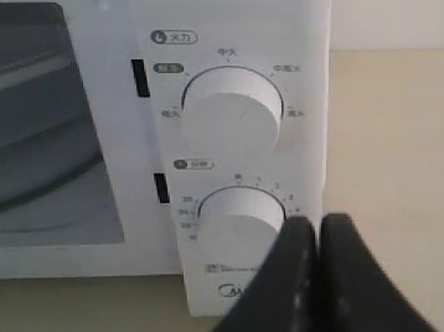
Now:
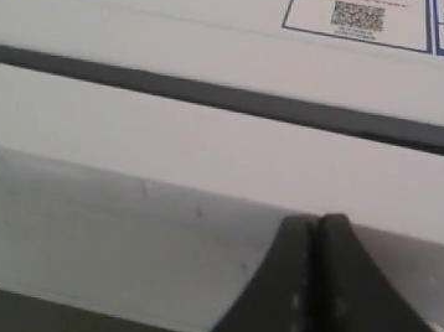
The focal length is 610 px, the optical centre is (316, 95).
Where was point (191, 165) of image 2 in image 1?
out of view
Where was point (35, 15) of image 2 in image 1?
out of view
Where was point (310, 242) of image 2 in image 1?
on the gripper
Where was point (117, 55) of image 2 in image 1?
out of view
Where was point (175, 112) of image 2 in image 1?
out of view
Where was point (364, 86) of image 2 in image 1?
out of view
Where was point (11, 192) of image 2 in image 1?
out of view
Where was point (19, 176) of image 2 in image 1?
out of view
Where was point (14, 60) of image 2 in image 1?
out of view
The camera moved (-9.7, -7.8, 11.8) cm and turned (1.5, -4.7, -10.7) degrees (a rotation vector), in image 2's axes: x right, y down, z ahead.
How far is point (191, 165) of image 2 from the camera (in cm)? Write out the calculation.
Match in image 1: out of view, so can't triangulate
Estimated depth ≈ 12.3 cm
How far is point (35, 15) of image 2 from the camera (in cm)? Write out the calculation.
Match in image 1: out of view, so can't triangulate
Estimated depth ≈ 16.3 cm
